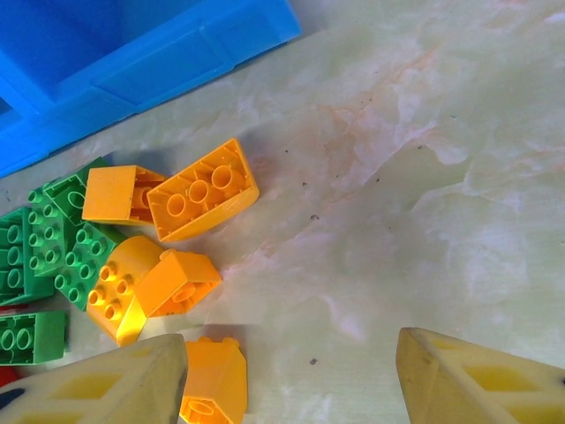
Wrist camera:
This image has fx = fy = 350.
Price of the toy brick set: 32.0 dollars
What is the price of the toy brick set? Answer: 32.0 dollars
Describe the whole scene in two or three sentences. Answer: Orange and green toy building bricks lie in a loose group on the left side of a pale, marbled surface. Part of a blue plastic container shows at the top left, and much of the surface to the right is bare. Two gripper fingers reach in from the bottom of the view.
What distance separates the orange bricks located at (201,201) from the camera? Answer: 7in
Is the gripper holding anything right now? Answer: No, the gripper's fingers are open with nothing held between them.
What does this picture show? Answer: It shows a gripper's view of orange and green toy bricks on a marbled surface, close to a blue plastic container.
